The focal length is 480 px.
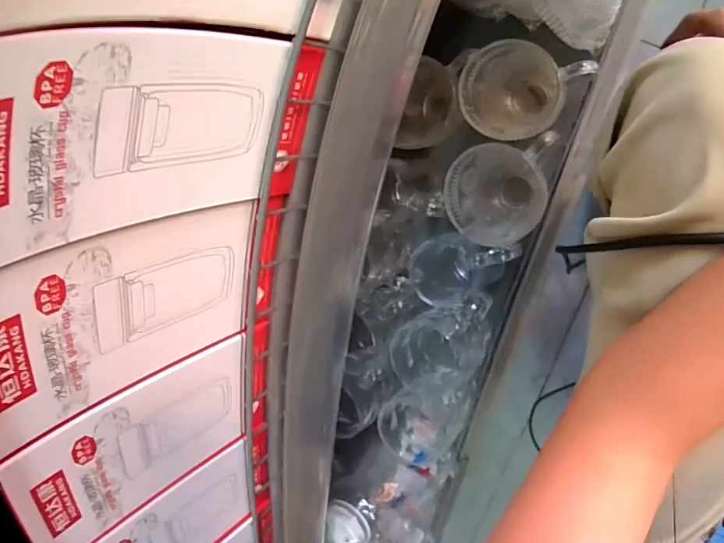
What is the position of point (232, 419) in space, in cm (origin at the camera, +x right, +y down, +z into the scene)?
(-9.1, 9.3, 30.6)

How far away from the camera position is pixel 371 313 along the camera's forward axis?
638 mm

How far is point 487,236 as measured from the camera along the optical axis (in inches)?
21.60

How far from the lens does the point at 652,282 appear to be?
0.20 metres

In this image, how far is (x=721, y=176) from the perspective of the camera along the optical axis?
15.8 centimetres

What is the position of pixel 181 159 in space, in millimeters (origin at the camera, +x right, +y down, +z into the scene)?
(-85, -52, 204)

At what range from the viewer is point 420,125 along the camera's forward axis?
2.041 feet

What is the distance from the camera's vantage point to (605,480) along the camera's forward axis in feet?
0.51

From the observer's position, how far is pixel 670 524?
0.796ft

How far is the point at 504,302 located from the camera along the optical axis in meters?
0.59

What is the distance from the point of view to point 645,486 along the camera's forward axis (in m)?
0.16

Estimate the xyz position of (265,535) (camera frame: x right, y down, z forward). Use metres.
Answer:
(-0.101, 0.223, 0.377)
